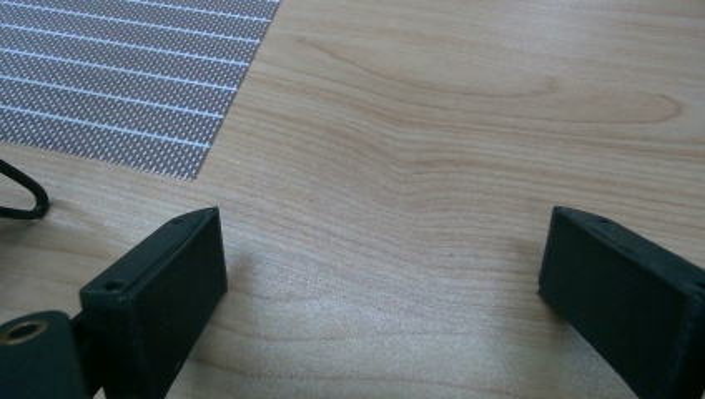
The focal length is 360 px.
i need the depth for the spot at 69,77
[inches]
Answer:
5.2 in.
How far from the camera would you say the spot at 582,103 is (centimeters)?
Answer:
12.7 cm.
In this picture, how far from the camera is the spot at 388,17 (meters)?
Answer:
0.147 m.
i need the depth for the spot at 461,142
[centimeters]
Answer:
12.0 cm.
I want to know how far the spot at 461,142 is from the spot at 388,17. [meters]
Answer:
0.065 m.
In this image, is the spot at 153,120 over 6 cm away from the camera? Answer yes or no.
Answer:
Yes.
